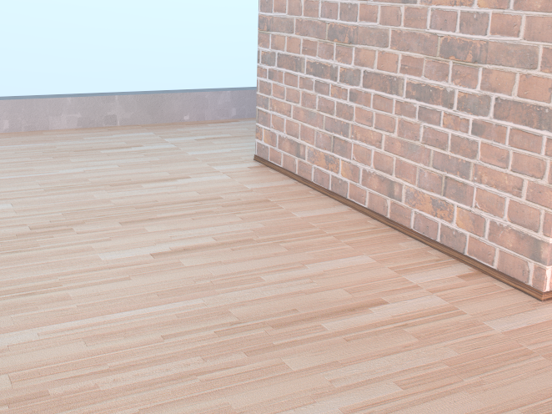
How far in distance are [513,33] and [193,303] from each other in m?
0.89

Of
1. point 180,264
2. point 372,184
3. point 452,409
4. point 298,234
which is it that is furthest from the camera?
point 372,184

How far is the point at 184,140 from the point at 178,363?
188 cm

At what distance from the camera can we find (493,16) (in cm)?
163

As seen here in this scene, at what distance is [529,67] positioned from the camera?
5.10 ft

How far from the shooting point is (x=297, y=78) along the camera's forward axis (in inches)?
95.9

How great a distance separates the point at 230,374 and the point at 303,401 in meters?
0.14

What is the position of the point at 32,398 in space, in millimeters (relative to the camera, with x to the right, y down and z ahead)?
(-383, 301, 1180)

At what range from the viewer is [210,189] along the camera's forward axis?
7.77 ft

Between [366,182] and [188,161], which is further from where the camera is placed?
[188,161]

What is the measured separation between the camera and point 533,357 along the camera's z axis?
1.35 meters

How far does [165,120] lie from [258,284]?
1949mm

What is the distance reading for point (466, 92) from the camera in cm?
173

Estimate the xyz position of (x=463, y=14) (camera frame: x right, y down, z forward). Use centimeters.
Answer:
(44, -45, 171)

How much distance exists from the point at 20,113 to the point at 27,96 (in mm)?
105

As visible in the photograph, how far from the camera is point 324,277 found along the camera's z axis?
5.55 ft

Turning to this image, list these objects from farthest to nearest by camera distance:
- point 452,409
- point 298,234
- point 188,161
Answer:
1. point 188,161
2. point 298,234
3. point 452,409

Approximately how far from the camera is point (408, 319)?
149 centimetres

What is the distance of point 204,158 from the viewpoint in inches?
110

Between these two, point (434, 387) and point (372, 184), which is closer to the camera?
point (434, 387)

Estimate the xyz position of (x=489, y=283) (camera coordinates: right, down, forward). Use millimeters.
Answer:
(488, 174, 1686)

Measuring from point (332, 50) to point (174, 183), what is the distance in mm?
673

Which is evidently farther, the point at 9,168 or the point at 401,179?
the point at 9,168
